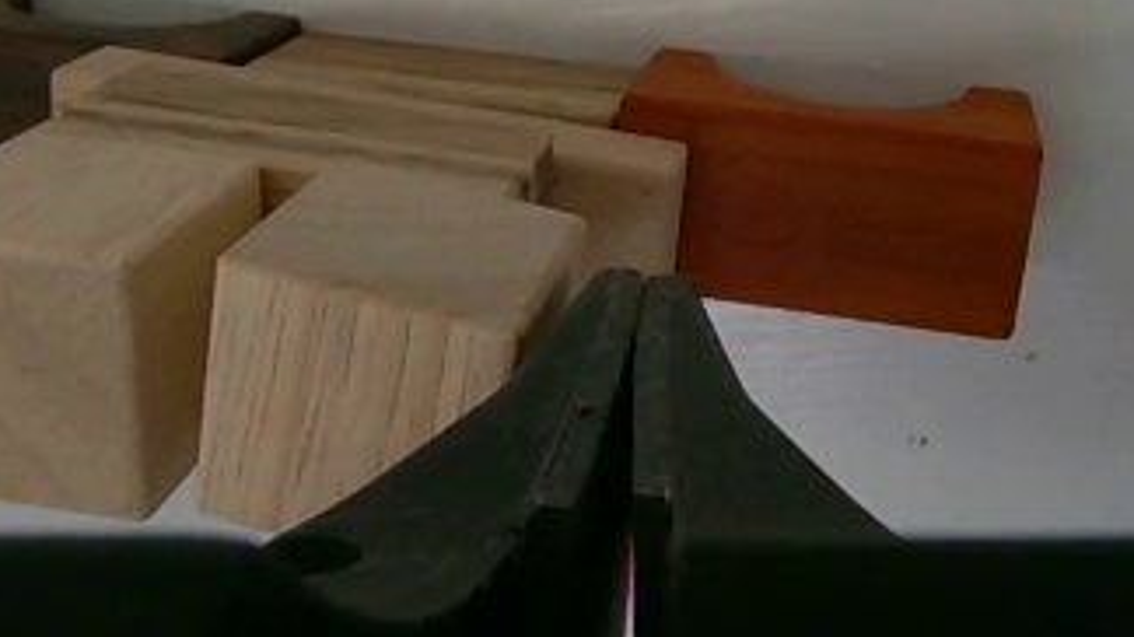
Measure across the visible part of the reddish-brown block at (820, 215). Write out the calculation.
Physical size ≈ 3.1 cm
Endpoints: (809, 310), (834, 105)
Size in pixels = √((834 − 809)² + (310 − 105)²) = 207 px
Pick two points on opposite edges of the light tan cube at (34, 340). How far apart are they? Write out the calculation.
Physical size ≈ 4.0 cm
Endpoints: (5, 497), (74, 133)
Size in pixels = √((74 − 5)² + (497 − 133)²) = 370 px
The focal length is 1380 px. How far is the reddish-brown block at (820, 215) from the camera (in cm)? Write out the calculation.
Depth = focal length × physical size ÷ size in pixels = 1380 × 3.1 ÷ 207 = 20.7 cm
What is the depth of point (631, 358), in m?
0.117
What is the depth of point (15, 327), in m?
0.132
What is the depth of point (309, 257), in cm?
12.9
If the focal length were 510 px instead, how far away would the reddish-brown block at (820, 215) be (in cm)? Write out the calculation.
Depth = focal length × physical size ÷ size in pixels = 510 × 3.1 ÷ 207 = 7.6 cm
